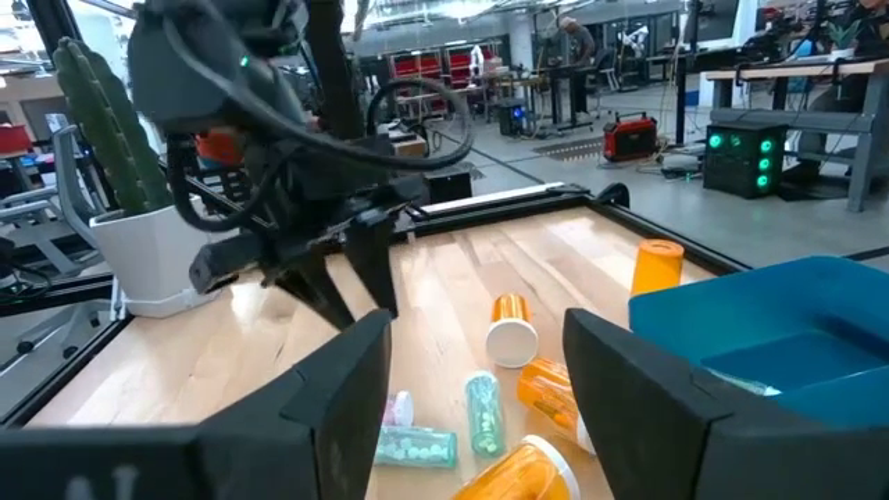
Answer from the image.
If the blue bin seen at (782, 325) were pushed to the right in the image, would it end up nearer the photo's centre?

no

When the blue bin seen at (782, 325) is dragged toward the photo's centre, which side of it trails, right or left?

right

